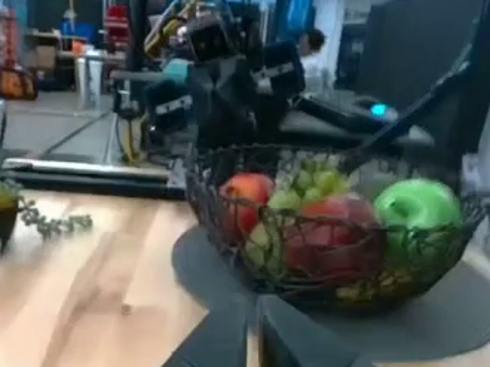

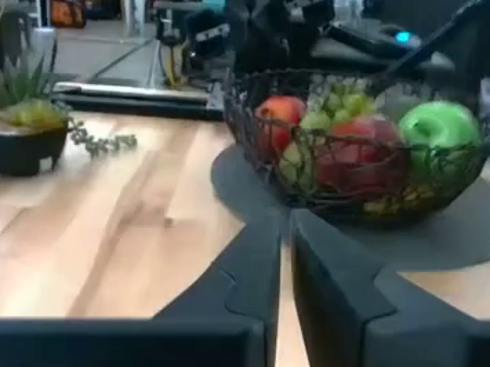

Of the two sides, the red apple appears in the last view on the right.
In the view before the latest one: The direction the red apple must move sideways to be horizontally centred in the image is left.
